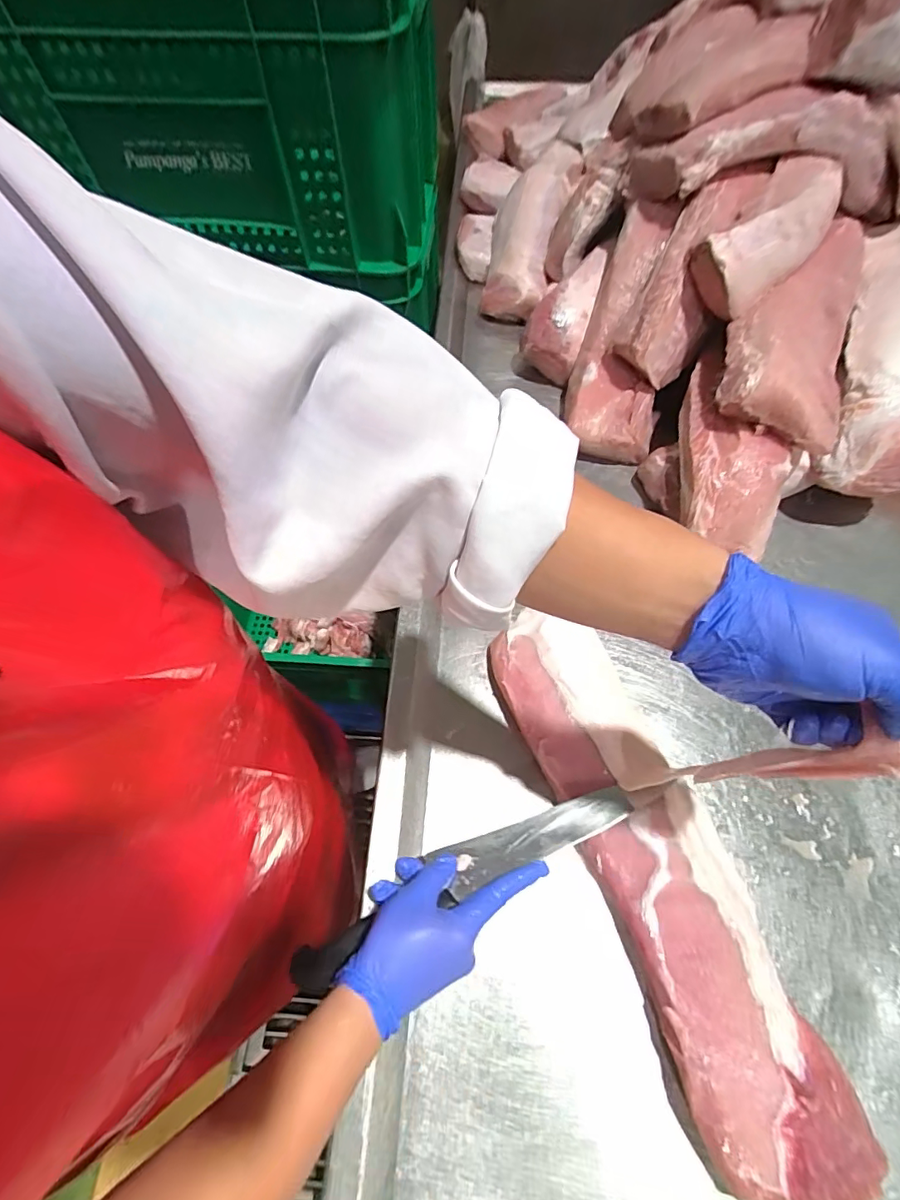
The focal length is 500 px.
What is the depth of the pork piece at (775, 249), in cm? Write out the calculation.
Opposite edges: (838, 164), (704, 305)
Physical size across the view ≈ 25.3 cm
Size in the image = sqrt((838 - 704)^2 + (305 - 164)^2) = 195 px
Depth = focal length * physical size / size in the image = 500 * 25.3 / 195 = 64.9 cm
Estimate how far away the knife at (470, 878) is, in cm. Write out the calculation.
Opposite edges: (290, 980), (619, 787)
Physical size across the view ≈ 32.4 cm
Size in the image = sqrt((619 - 290)^2 + (980 - 787)^2) = 381 px
Depth = focal length * physical size / size in the image = 500 * 32.4 / 381 = 42.5 cm
